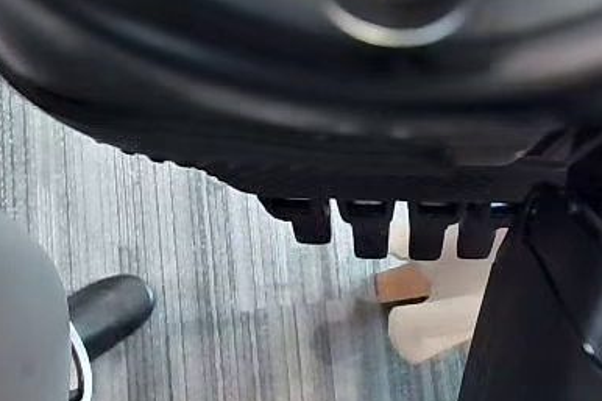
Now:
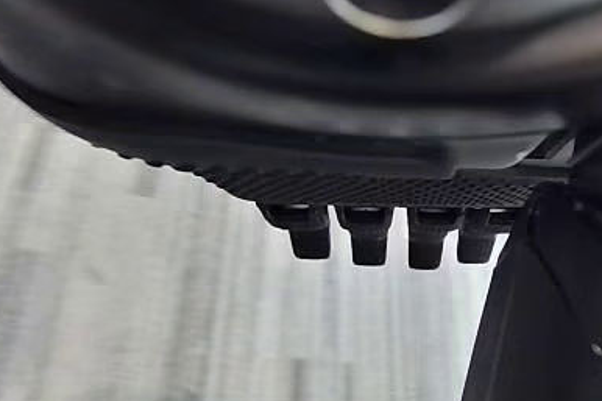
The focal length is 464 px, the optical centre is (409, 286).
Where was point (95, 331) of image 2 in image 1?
hidden
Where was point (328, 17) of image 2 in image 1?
moved
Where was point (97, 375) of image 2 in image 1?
[117, 166]
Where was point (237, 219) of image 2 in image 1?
out of view
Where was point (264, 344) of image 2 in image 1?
hidden
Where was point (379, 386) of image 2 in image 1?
hidden
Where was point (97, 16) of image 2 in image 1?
on the gripper
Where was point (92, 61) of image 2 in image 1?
on the gripper
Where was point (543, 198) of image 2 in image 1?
on the gripper
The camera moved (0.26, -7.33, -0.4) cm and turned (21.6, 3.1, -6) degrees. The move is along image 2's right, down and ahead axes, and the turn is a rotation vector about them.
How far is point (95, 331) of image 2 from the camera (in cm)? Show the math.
Same point in image 1: hidden, so can't triangulate
Depth by eye: about 56.0 cm
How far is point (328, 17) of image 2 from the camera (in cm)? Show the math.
Same point in image 1: it moved, so can't triangulate
Depth by eye: about 4.5 cm
